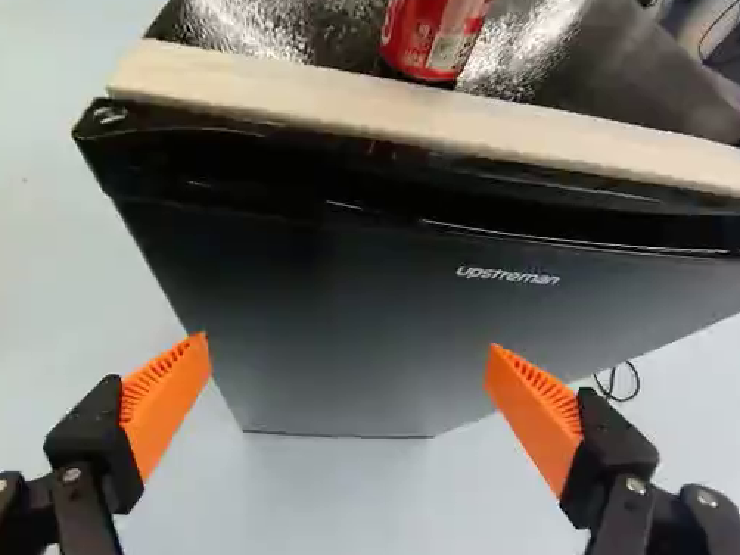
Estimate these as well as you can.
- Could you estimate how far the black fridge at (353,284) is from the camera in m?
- 0.255 m, roughly.
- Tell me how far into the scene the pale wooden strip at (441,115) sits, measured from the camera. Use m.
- 0.212 m or so.
